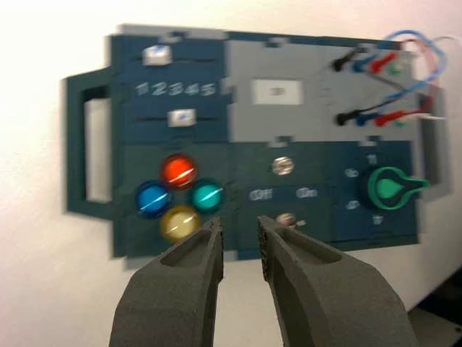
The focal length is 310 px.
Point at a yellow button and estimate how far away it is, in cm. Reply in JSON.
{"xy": [181, 218], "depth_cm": 27.5}
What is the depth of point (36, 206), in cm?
33.5
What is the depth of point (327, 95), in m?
0.320
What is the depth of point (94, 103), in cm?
34.8
